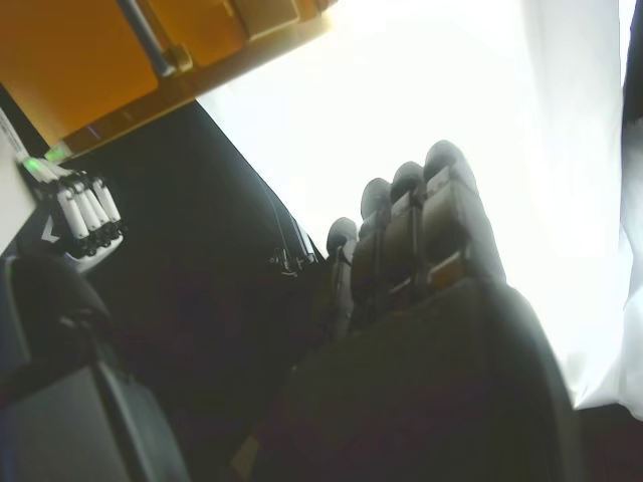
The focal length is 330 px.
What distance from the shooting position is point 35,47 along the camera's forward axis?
14.6 cm

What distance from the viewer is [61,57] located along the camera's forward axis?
0.490 ft

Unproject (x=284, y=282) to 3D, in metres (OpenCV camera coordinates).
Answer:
(-0.122, 0.054, 0.683)

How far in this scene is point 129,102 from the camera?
0.163m

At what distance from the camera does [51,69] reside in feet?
0.501

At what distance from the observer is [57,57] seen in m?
0.149

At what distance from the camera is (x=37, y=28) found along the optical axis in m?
0.141

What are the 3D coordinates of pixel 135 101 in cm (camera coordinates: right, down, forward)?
(-10.4, -7.7, 16.3)

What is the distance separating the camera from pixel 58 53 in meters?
0.148

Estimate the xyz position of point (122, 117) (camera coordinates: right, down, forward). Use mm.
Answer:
(-114, -71, 168)

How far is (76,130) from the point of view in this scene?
173mm

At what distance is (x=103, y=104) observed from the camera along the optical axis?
16.4cm
